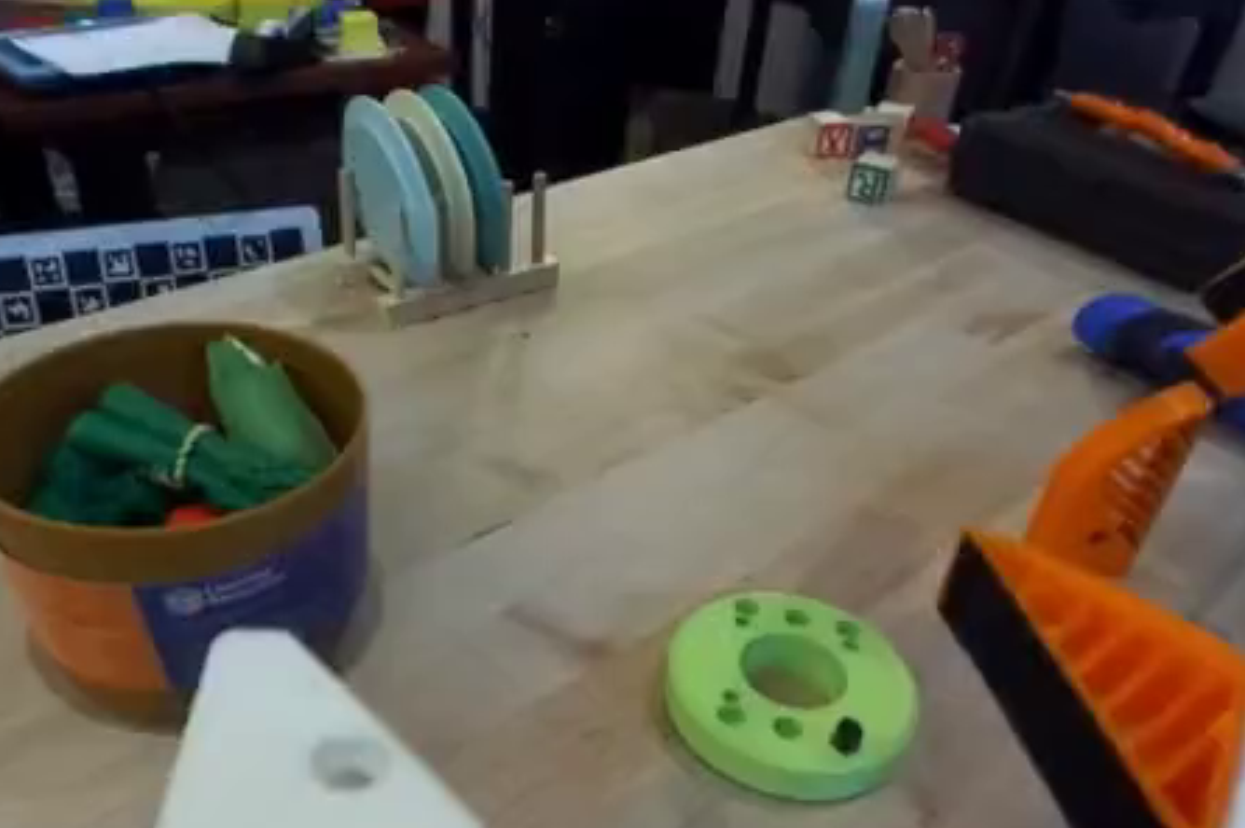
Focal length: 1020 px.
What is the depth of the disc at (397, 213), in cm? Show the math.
True size ≈ 11.7 cm
Edges: (353, 98), (425, 284)
Apparent size = √((425 − 353)² + (284 − 98)²) = 199 px
Distance = focal length × true size / apparent size = 1020 × 11.7 / 199 = 60.0 cm
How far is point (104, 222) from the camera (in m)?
1.57
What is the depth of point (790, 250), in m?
0.73
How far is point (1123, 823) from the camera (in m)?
0.12
